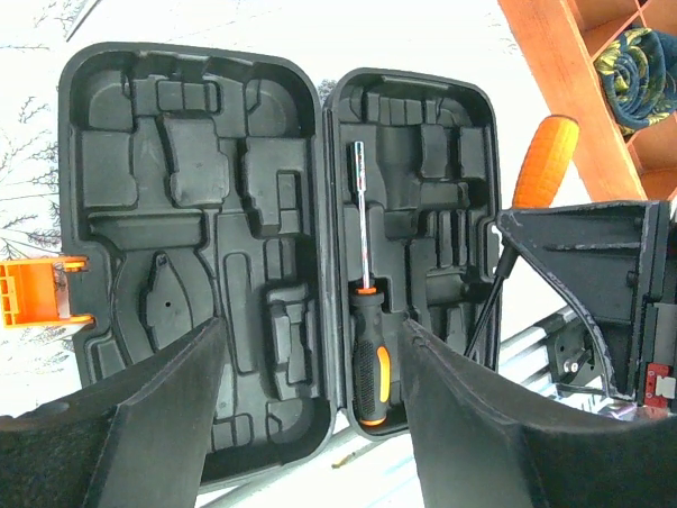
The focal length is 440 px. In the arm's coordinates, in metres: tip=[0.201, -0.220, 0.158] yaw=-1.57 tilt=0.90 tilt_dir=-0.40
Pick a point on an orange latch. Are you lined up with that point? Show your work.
Orange latch: at (31, 283)
Going straight down, the gripper lands at: (214, 289)
Gap right in the picture ≈ -0.098 m
Gap up in the picture ≈ 0.006 m
Picture right, in the arm's axes = (cos(yaw), sin(yaw)) = (cos(-1.57), sin(-1.57)) = (0.001, -1.000)
Picture up, in the arm's axes = (-sin(yaw), cos(yaw)) = (1.000, 0.001)
Move = gap right · picture right + gap up · picture up = -0.098 · (0.001, -1.000) + 0.006 · (1.000, 0.001) = (0.006, 0.098) m
Target = tip + move = (0.201, -0.220) + (0.006, 0.098) = (0.207, -0.122) m
Distance to move = √(0.006² + 0.098²) = 0.098 m
Lined up (within 0.02 m)? 0.098 ≥ 0.02, so no
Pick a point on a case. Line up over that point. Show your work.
Case: at (209, 206)
Going straight down, the gripper lands at: (214, 289)
Gap right in the picture ≈ -0.006 m
Gap up in the picture ≈ 0.050 m
Picture right, in the arm's axes = (cos(yaw), sin(yaw)) = (cos(-1.57), sin(-1.57)) = (0.001, -1.000)
Picture up, in the arm's axes = (-sin(yaw), cos(yaw)) = (1.000, 0.001)
Move = gap right · picture right + gap up · picture up = -0.006 · (0.001, -1.000) + 0.050 · (1.000, 0.001) = (0.050, 0.006) m
Target = tip + move = (0.201, -0.220) + (0.050, 0.006) = (0.251, -0.214) m
Distance to move = √(0.050² + 0.006²) = 0.050 m
Lined up to begin with (within 0.02 m)? 0.050 ≥ 0.02, so no
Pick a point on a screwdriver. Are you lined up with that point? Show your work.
Screwdriver: at (371, 357)
Going straight down, the gripper lands at: (214, 289)
Gap right in the picture ≈ 0.101 m
Gap up in the picture ≈ -0.049 m
Picture right, in the arm's axes = (cos(yaw), sin(yaw)) = (cos(-1.57), sin(-1.57)) = (0.001, -1.000)
Picture up, in the arm's axes = (-sin(yaw), cos(yaw)) = (1.000, 0.001)
Move = gap right · picture right + gap up · picture up = 0.101 · (0.001, -1.000) + (-0.049) · (1.000, 0.001) = (-0.049, -0.101) m
Target = tip + move = (0.201, -0.220) + (-0.049, -0.101) = (0.152, -0.321) m
Distance to move = √((-0.049)² + (-0.101)²) = 0.112 m
Lined up (within 0.02 m)? 0.112 ≥ 0.02, so no
